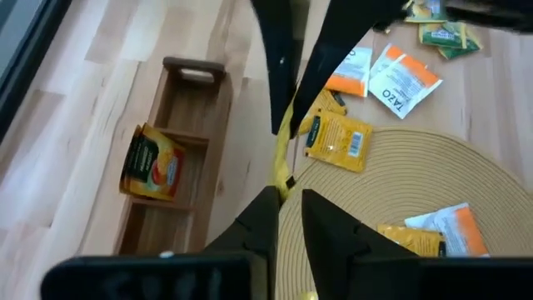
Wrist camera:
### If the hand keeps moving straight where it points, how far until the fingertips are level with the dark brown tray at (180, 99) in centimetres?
Still 25.3 cm.

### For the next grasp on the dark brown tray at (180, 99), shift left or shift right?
Left, I think.

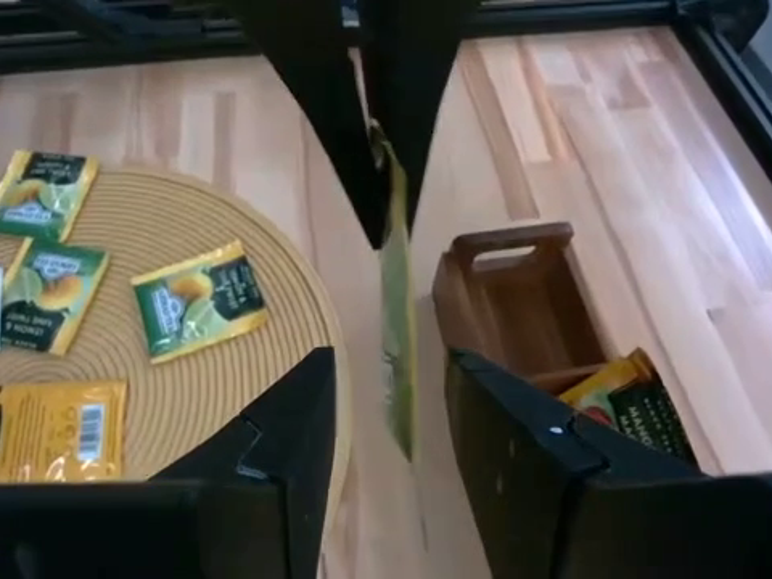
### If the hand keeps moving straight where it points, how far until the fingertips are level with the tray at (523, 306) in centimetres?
Still 21.6 cm.

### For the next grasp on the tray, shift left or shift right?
Right, I think.

